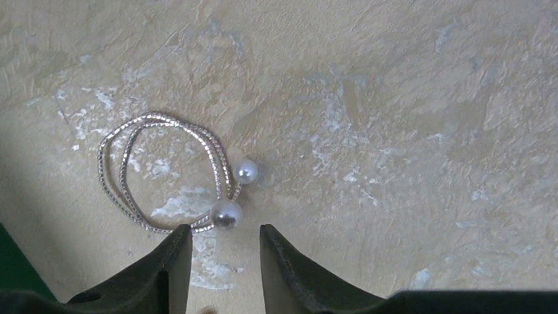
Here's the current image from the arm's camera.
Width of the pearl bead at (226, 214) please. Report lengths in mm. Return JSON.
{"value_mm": 16}

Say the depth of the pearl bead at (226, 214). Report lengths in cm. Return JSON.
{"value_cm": 16.9}

